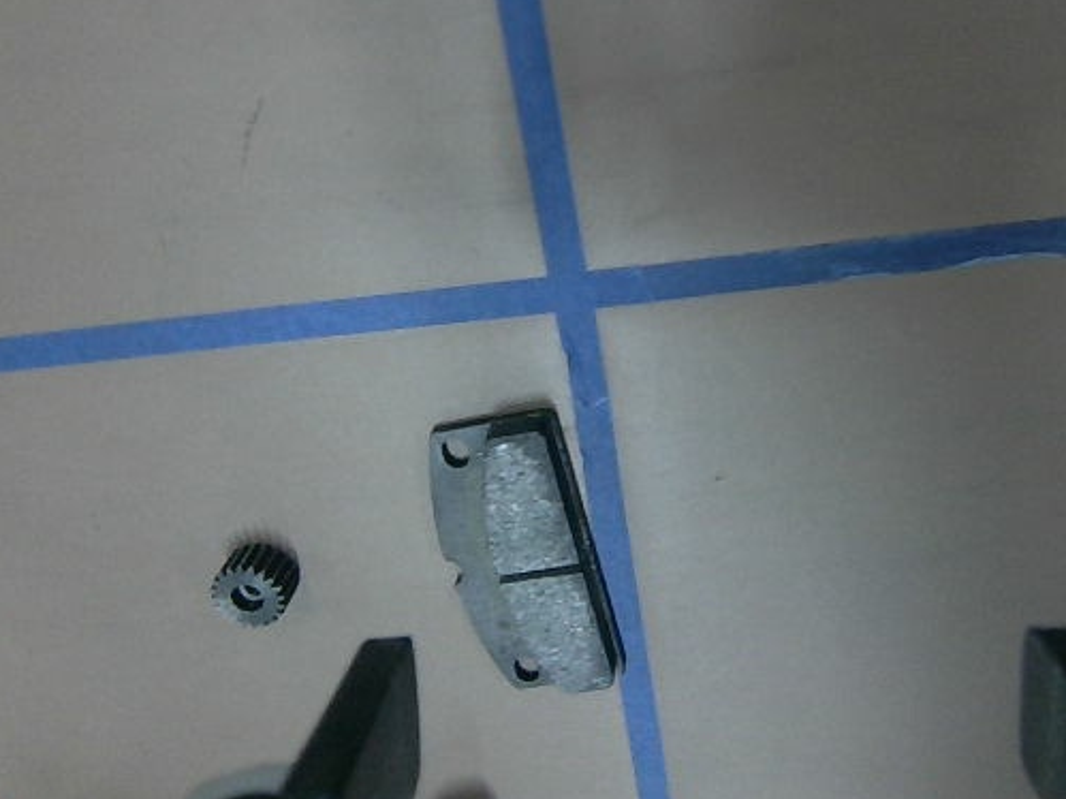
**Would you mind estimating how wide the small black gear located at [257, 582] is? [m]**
0.021 metres.

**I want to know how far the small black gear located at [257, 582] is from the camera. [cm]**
27.9 centimetres.

